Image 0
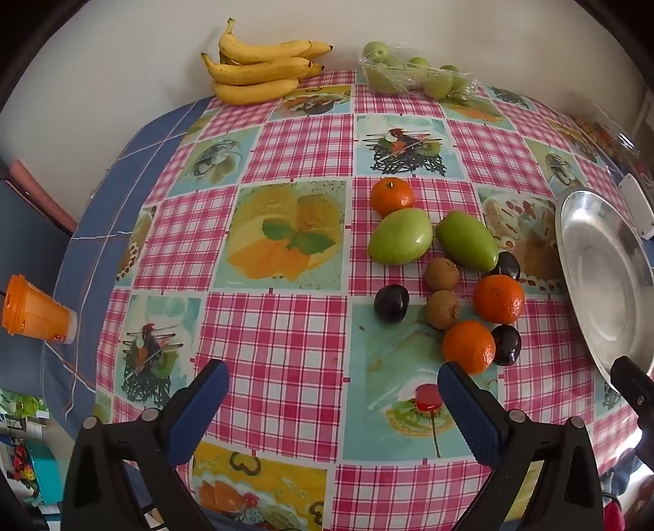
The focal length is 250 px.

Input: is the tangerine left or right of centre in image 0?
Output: Right.
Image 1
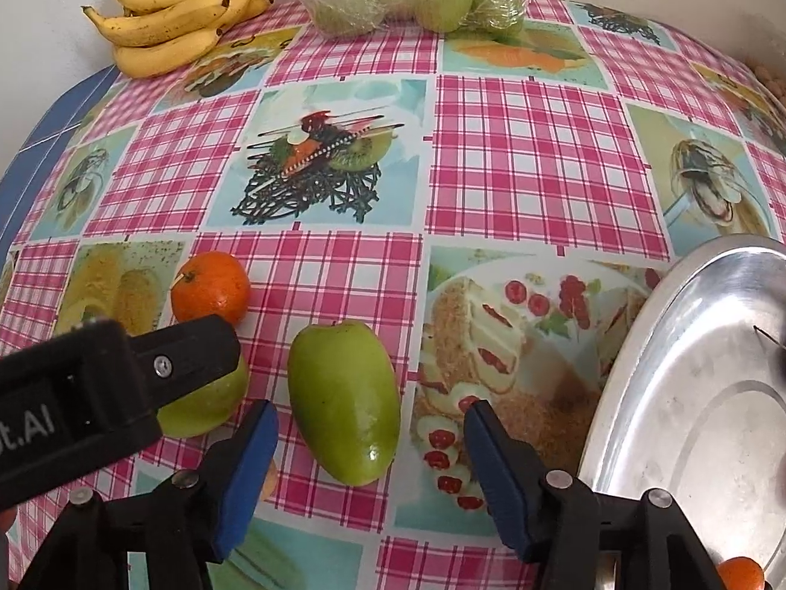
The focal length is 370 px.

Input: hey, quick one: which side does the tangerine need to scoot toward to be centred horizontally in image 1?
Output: Right.
